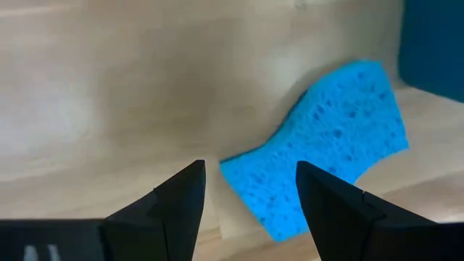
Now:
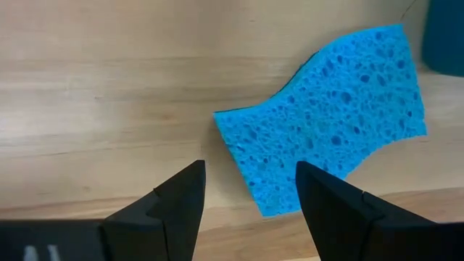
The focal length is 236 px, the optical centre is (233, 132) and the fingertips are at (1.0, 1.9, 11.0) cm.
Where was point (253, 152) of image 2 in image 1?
[260, 194]
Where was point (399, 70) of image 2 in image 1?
[381, 101]
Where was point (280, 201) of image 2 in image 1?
[289, 227]
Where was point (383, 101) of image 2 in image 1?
[370, 129]
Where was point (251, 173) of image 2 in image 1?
[261, 211]
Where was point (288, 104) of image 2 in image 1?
[287, 148]
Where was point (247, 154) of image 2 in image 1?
[256, 197]
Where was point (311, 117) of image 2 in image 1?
[308, 156]
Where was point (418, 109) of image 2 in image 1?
[400, 129]
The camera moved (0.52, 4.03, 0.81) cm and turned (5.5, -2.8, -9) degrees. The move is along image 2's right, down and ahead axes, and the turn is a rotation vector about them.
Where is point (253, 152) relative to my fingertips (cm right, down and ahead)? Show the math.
In image 1: (260, 194)
Lens distortion: small
Corrected for the turn = (260, 194) rotated by (-5.5, 2.8, 9) degrees = (260, 224)
Parallax in y = 224 - 152 = 72 px
Pixels from centre = 224 - 132 = 92 px
Depth = (focal length * move down - pixels from centre * move ahead) / parallax = (236 * 4.03 - 92 * 0.81) / 72 = (951.08 - 74.52) / 72 = 876.56 / 72 = 12.2 cm
Right of the camera = (x - centre x) * depth / focal length = (253 - 233) * 12.2 / 236 = 1.0 cm
Down from the camera = (y - centre y) * depth / focal length = (152 - 132) * 12.2 / 236 = 1.0 cm
From the fingertips = (right, down, depth) - fingertips = (1.0, 1.0, 12.2) - (1.0, 1.9, 11.0) = (0.0, -0.9, 1.2) cm
If I closed now, would that point be between the fingertips? maybe
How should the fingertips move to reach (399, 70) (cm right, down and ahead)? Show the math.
In image 1: (381, 101)
Lens distortion: small
Corrected for the turn = (381, 101) rotated by (-5.5, 2.8, 9) degrees = (398, 148)
Parallax in y = 148 - 70 = 78 px
Pixels from centre = 148 - 132 = 16 px
Depth = (focal length * move down - pixels from centre * move ahead) / parallax = (236 * 4.03 - 16 * 0.81) / 78 = (951.08 - 12.96) / 78 = 938.12 / 78 = 12.0 cm
Right of the camera ~ 8.6 cm
Down from the camera ~ -3.2 cm
From the fingertips = (right, down, depth) - fingertips = (8.6, -3.2, 12.0) - (1.0, 1.9, 11.0) = (7.6, -5.1, 1.0) cm
If I closed now, would that point be between the fingertips? no
